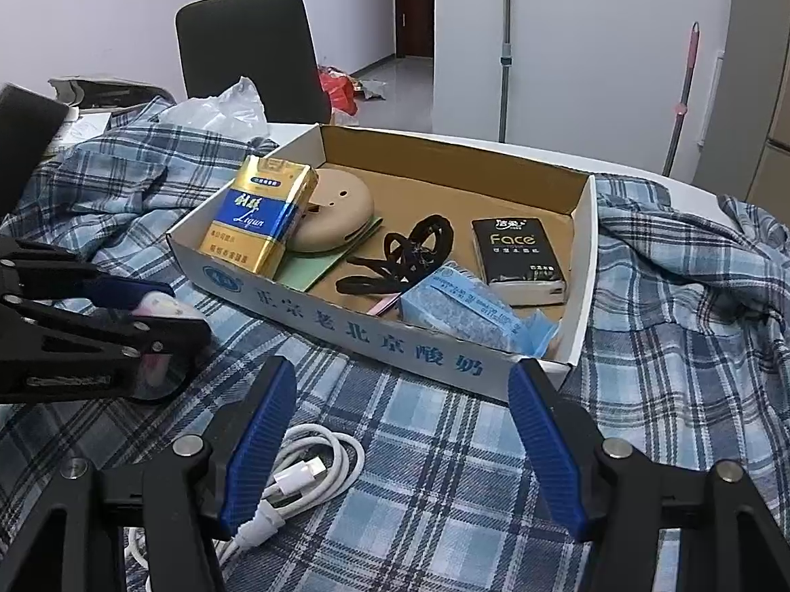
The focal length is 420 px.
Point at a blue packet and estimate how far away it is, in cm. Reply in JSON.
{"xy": [454, 304], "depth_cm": 20.9}
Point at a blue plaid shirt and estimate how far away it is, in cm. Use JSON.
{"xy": [439, 573], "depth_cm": 12.9}
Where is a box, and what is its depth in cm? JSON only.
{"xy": [417, 178], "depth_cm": 35.3}
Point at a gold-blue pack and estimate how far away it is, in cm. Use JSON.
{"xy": [262, 209], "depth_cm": 25.2}
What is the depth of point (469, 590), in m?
0.122
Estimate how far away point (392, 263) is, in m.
0.251
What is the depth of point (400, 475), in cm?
16.5
